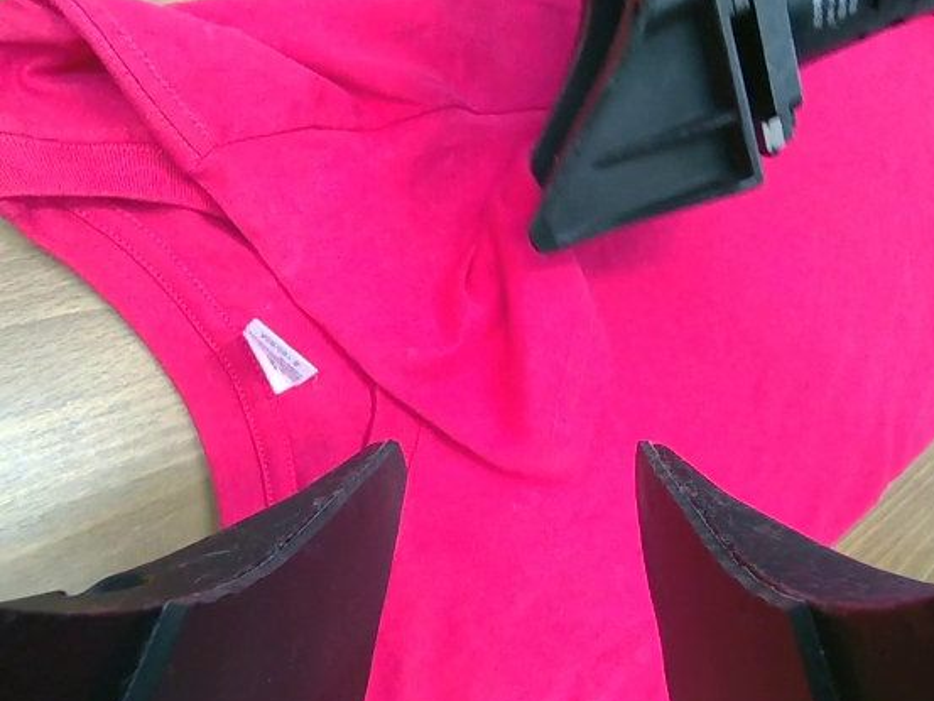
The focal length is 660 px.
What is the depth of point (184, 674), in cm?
6.0
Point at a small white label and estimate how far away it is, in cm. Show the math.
Pixel: (279, 355)
Endpoints: (244, 330), (299, 385)
Span in the image = √((299 − 244)² + (385 − 330)²) = 78 px
Actual span ≈ 2.7 cm
Distance from the camera = focal length × actual span / span in the image = 660 × 2.7 / 78 = 22.8 cm
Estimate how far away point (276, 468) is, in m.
0.23
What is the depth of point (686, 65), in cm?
21.3
